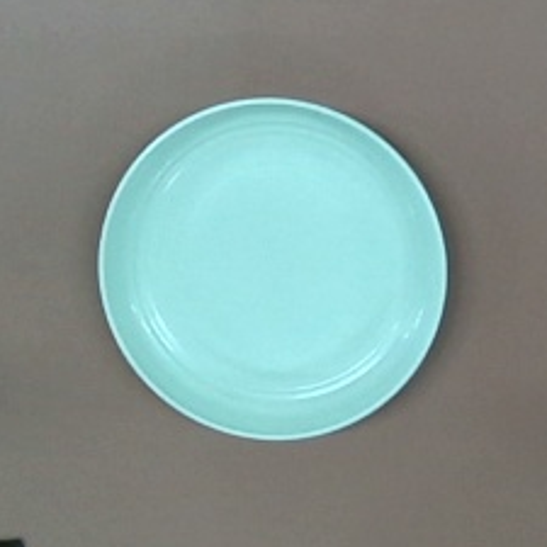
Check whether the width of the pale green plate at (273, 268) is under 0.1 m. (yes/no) no
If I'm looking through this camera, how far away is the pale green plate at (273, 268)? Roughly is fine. The camera is 55 cm from the pale green plate at (273, 268).
